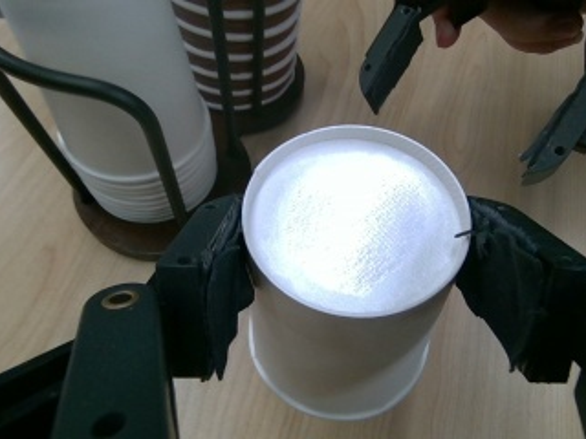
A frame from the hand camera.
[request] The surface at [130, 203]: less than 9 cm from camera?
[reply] no
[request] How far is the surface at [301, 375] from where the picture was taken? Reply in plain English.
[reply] Roughly 10.7 cm.
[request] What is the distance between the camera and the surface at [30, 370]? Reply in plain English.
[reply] About 6.5 cm from the camera.
